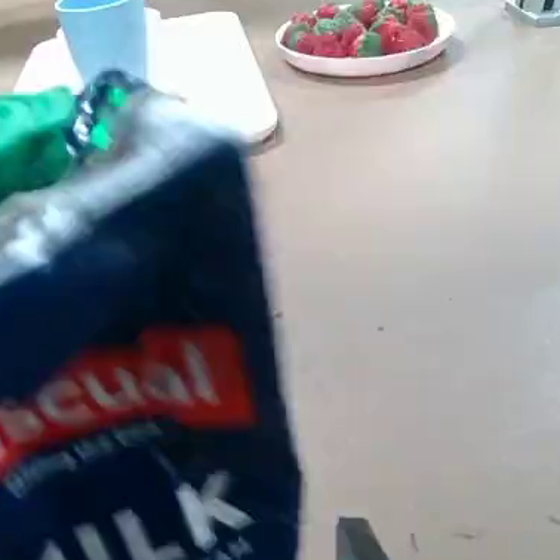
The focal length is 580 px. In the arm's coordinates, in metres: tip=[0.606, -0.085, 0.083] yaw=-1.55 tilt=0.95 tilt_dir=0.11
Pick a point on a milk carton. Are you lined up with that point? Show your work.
Milk carton: pixel (70, 408)
Where the gripper would land, going straight down: (173, 523)
Gap right in the image ≈ 0.001 m
Gap up in the image ≈ -0.030 m, after correcting for the viewing angle (in raw pixels, the point is above the landing spot)
Image right, in the arm's axes = (cos(yaw), sin(yaw)) = (cos(-1.55), sin(-1.55)) = (0.021, -1.000)
Image up, in the arm's axes = (-sin(yaw), cos(yaw)) = (1.000, 0.021)
Move = gap right × image right + gap up × image up = 0.001 × (0.021, -1.000) + (-0.030) × (1.000, 0.021) = (-0.030, -0.002) m
Goal = tip + move = (0.606, -0.085) + (-0.030, -0.002) = (0.576, -0.087) m
Length of the move = √((-0.030)² + (-0.002)²) = 0.030 m
Lined up (within 0.02 m)? 0.030 ≥ 0.02, so no
